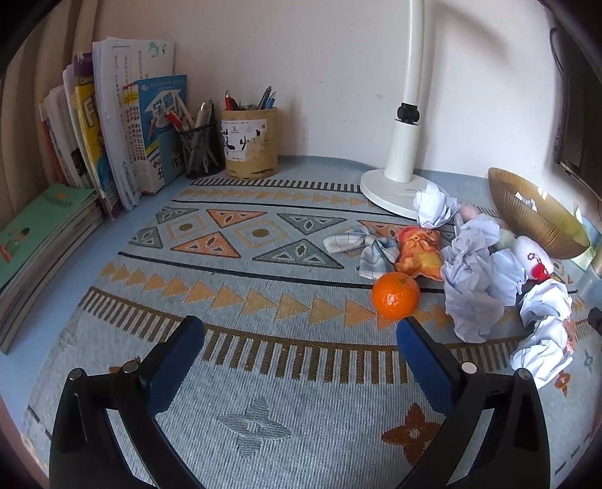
Input: Guess how far the surface at (149, 81) is from the lens.
Output: That's 239 millimetres.
Input: Guess how far the checked cloth bow seen at (374, 259) is from the lens.
Output: That's 208 millimetres.
Input: Guess how far the patterned mat seen at (233, 271) is from the lens.
Output: That's 211 millimetres.
Input: Guess how far the surface at (198, 208) is from the lens.
Output: That's 307 millimetres.
Input: Guess how far the orange plush toy seen at (420, 252) is from the lens.
Output: That's 200 millimetres.
Input: Guess how far the surface at (440, 384) is from the lens.
Output: That's 60 millimetres.
